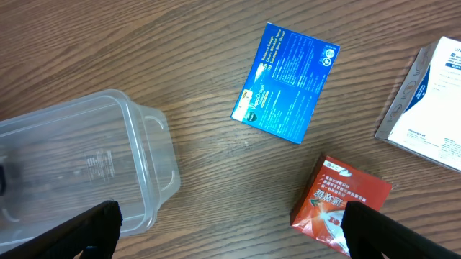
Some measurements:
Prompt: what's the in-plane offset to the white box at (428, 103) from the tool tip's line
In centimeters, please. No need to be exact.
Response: right: 19 cm, then up: 0 cm

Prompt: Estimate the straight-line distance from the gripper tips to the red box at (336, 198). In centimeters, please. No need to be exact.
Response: 19 cm

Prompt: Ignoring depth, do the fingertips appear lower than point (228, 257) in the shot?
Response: no

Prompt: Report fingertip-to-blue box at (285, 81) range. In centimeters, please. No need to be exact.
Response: 19 cm

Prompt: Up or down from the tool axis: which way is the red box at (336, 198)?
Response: down

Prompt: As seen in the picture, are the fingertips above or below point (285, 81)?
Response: below

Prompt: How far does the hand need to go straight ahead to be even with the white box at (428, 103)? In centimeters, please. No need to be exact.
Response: 14 cm

